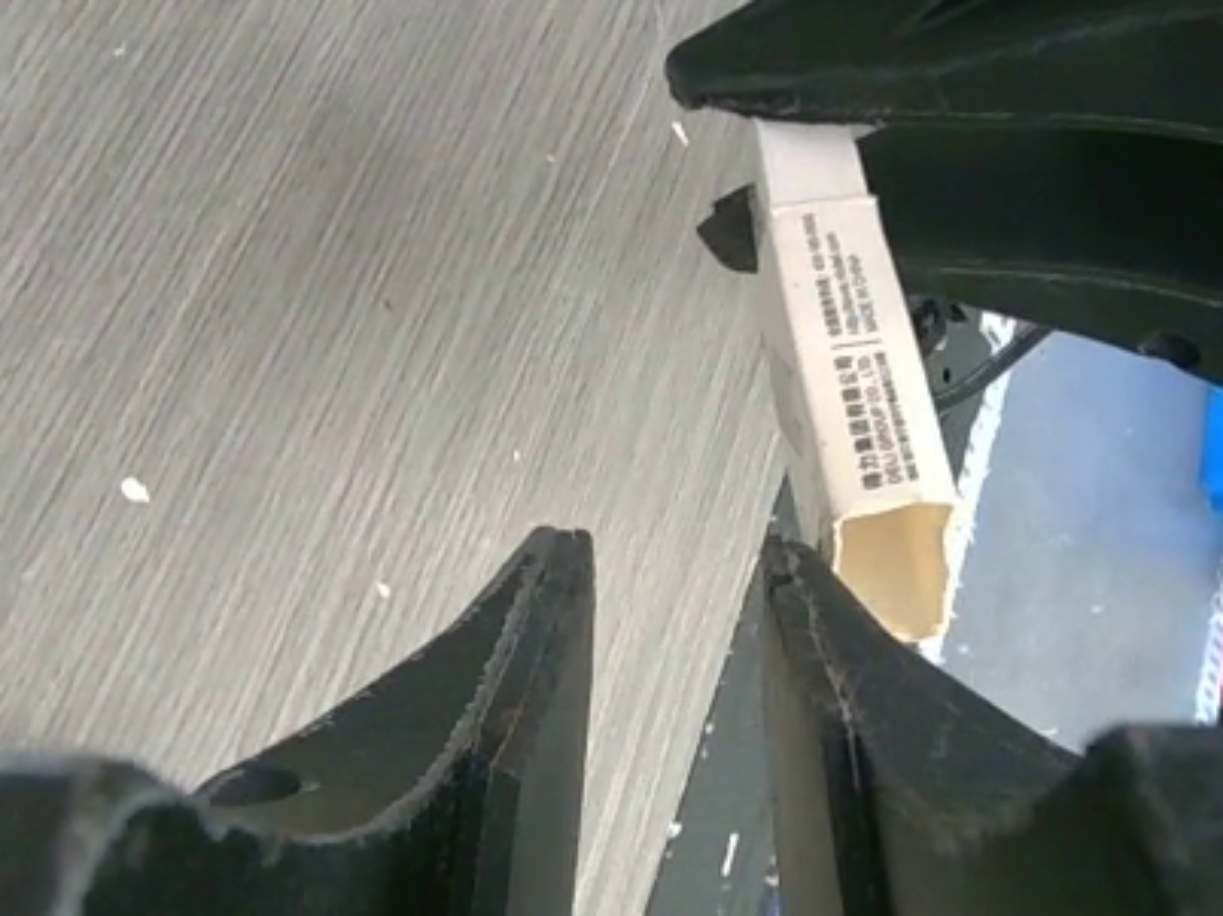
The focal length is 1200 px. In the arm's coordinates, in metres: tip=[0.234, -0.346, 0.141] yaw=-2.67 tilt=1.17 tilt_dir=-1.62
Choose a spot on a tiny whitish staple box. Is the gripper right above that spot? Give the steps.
Tiny whitish staple box: pixel (874, 494)
Where the gripper would land: (177, 525)
Gap right in the picture ≈ 0.005 m
Gap up in the picture ≈ 0.008 m
Picture right, in the arm's axes = (cos(yaw), sin(yaw)) = (cos(-2.67), sin(-2.67)) = (-0.891, -0.454)
Picture up, in the arm's axes = (-sin(yaw), cos(yaw)) = (0.454, -0.891)
Move = gap right · picture right + gap up · picture up = 0.005 · (-0.891, -0.454) + 0.008 · (0.454, -0.891) = (-0.001, -0.009) m
New position = tip + move = (0.234, -0.346) + (-0.001, -0.009) = (0.233, -0.355) m
Distance to move = √((-0.001)² + (-0.009)²) = 0.009 m
Lined up (within 0.02 m)? 0.009 < 0.02, so yes
